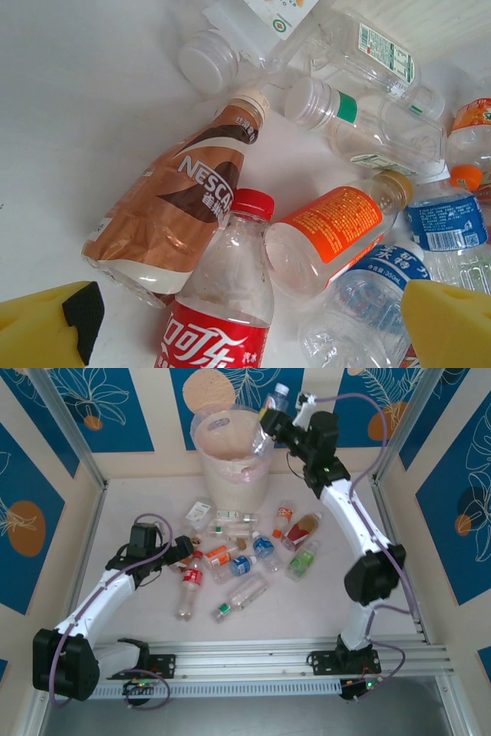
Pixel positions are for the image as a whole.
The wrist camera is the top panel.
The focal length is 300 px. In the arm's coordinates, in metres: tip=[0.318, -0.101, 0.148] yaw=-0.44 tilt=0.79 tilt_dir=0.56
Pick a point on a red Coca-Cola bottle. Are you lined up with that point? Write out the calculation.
Red Coca-Cola bottle: at (223, 307)
Going straight down, the gripper lands at: (185, 275)
Offset right in the image ≈ 0.023 m
Offset up in the image ≈ -0.019 m
Image right, in the arm's axes = (cos(yaw), sin(yaw)) = (cos(-0.44), sin(-0.44)) = (0.905, -0.426)
Image up, in the arm's axes = (-sin(yaw), cos(yaw)) = (0.426, 0.905)
Move = offset right * image right + offset up * image up = 0.023 * (0.905, -0.426) + (-0.019) * (0.426, 0.905) = (0.013, -0.027) m
Target = tip + move = (0.318, -0.101) + (0.013, -0.027) = (0.331, -0.128) m
Length of the move = sqrt(0.013^2 + (-0.027)^2) = 0.030 m
Lined up (within 0.02 m)? 0.030 >= 0.02, so no
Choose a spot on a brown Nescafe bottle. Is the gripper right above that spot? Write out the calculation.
Brown Nescafe bottle: at (180, 208)
Going straight down, the gripper lands at: (185, 275)
Offset right in the image ≈ -0.004 m
Offset up in the image ≈ 0.035 m
Image right, in the arm's axes = (cos(yaw), sin(yaw)) = (cos(-0.44), sin(-0.44)) = (0.905, -0.426)
Image up, in the arm's axes = (-sin(yaw), cos(yaw)) = (0.426, 0.905)
Move = offset right * image right + offset up * image up = -0.004 * (0.905, -0.426) + 0.035 * (0.426, 0.905) = (0.011, 0.033) m
Target = tip + move = (0.318, -0.101) + (0.011, 0.033) = (0.329, -0.068) m
Length of the move = sqrt(0.011^2 + 0.033^2) = 0.035 m
Lined up (within 0.02 m)? 0.035 >= 0.02, so no
